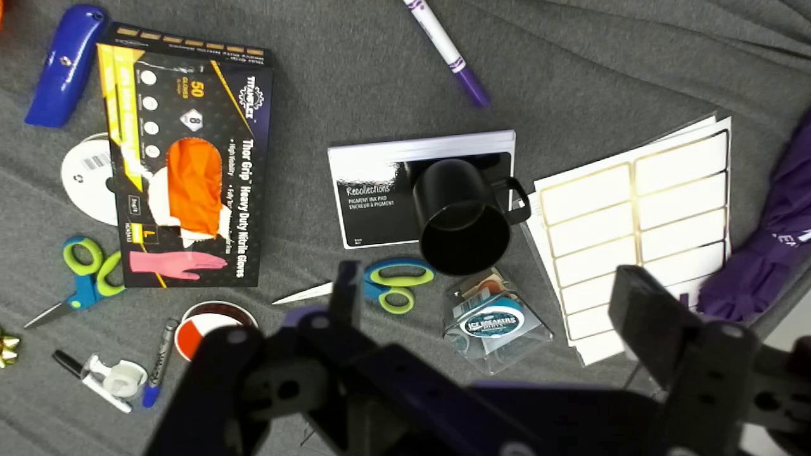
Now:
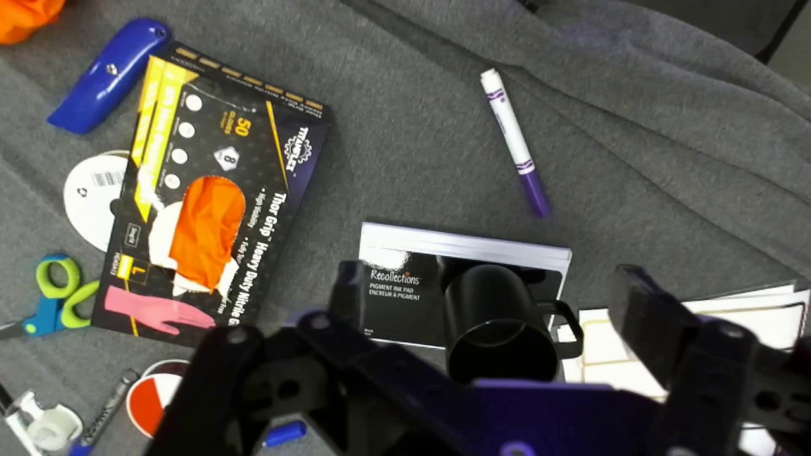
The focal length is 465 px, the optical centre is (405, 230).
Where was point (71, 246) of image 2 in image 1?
[85, 228]
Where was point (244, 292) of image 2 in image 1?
[243, 232]
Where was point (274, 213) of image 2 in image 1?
[247, 158]
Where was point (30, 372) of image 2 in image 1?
[88, 339]
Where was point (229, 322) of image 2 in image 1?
[238, 259]
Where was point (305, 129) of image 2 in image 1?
[252, 78]
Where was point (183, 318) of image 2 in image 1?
[199, 264]
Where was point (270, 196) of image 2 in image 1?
[240, 144]
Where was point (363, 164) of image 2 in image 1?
[314, 96]
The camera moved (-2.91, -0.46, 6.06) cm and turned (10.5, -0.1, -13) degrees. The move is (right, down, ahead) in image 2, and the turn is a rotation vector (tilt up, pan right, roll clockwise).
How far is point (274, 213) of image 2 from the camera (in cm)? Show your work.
Match in image 1: (247, 158)
Lens distortion: small
Corrected for the turn = (247, 158) rotated by (-10.5, 0.1, 13) degrees = (261, 210)
Disparity in x = 261 - 274 = -13 px
Pixels from centre = 261 - 405 = -144 px
Depth = (focal length * move right - pixels from centre * move ahead) / disparity = (465 * (-2.91) - (-144) * 6.06) / (-13) = (-1353.15 - (-872.64)) / (-13) = -480.51 / (-13) = 37.0 cm
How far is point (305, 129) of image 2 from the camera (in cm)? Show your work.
Match in image 1: (252, 78)
Lens distortion: small
Corrected for the turn = (252, 78) rotated by (-10.5, 0.1, 13) degrees = (287, 139)
Disparity in x = 287 - 305 = -18 px
Pixels from centre = 287 - 405 = -118 px
Depth = (focal length * move right - pixels from centre * move ahead) / disparity = (465 * (-2.91) - (-118) * 6.06) / (-18) = (-1353.15 - (-715.08)) / (-18) = -638.07 / (-18) = 35.4 cm
